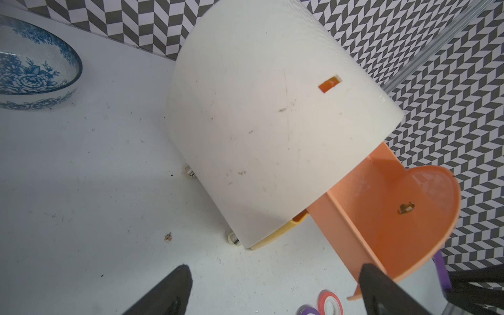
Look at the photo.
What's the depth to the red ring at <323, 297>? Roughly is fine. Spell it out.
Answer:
thirty-two centimetres
